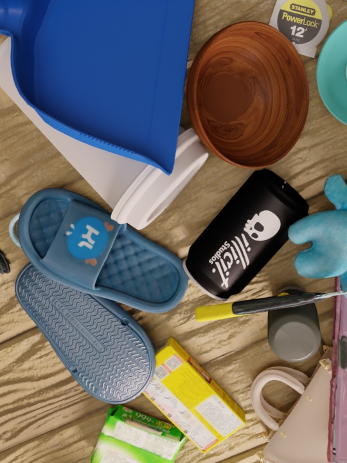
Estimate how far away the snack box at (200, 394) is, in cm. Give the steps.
Edges: (157, 352), (234, 432)
Real size ~ 14.6 cm
Size in pixels = sqrt((234 - 157)**2 + (432 - 352)**2) = 111 px
Focal length ~ 590 px
Distance from the camera = focal length * real size / size in pixels = 590 * 14.6 / 111 = 77.6 cm
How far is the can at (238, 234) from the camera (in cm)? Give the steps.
Edges: (289, 184), (200, 289)
Real size ~ 15.8 cm
Size in pixels = sqrt((289 - 200)**2 + (289 - 184)**2) = 138 px
Distance from the camera = focal length * real size / size in pixels = 590 * 15.8 / 138 = 67.6 cm
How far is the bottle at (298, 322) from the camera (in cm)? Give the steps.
Edges: (294, 287), (294, 362)
Real size ~ 8.9 cm
Size in pixels = 362 - 287 = 75 px
Distance from the camera = focal length * real size / size in pixels = 590 * 8.9 / 75 = 70.0 cm
